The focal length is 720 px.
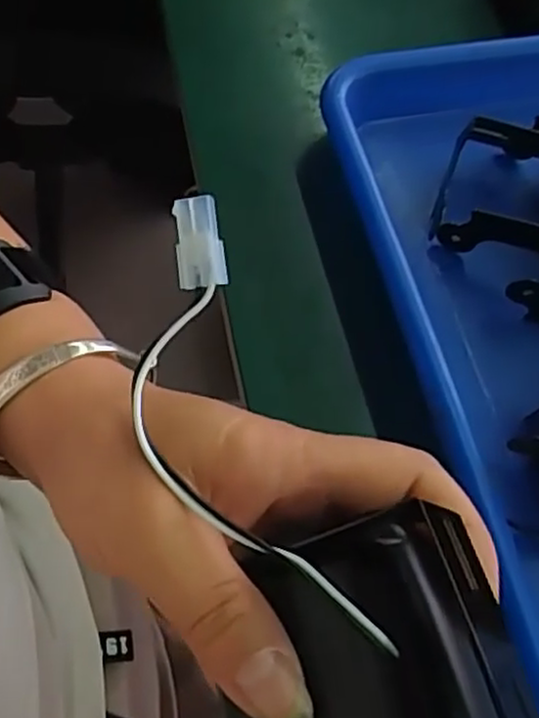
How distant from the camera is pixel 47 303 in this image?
0.24 metres

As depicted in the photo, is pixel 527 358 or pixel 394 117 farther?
pixel 394 117

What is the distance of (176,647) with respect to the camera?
1.493 ft

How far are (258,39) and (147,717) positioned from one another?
0.34 meters

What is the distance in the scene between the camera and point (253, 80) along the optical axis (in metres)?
0.35

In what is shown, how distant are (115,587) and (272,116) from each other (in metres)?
0.24

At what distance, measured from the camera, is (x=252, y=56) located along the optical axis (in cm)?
35.0

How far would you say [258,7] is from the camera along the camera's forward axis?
35.8 centimetres

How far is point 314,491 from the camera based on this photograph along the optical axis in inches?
7.43

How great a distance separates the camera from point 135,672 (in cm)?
34.8

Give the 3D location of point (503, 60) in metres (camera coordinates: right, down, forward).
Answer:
(0.107, -0.140, 0.334)

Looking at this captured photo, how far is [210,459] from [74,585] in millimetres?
190

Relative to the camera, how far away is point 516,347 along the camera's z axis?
0.30 metres

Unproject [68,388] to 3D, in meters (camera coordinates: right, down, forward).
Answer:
(-0.061, 0.008, 0.211)

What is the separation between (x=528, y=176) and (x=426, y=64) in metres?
0.07

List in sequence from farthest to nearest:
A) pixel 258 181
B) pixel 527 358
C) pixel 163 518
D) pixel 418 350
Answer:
1. pixel 258 181
2. pixel 527 358
3. pixel 418 350
4. pixel 163 518

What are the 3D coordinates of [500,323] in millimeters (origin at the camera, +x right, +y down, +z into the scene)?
(94, -16, 306)

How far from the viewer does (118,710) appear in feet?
1.10

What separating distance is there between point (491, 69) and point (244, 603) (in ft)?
0.90

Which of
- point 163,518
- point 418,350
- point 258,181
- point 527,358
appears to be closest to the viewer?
point 163,518

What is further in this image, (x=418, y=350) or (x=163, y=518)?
(x=418, y=350)
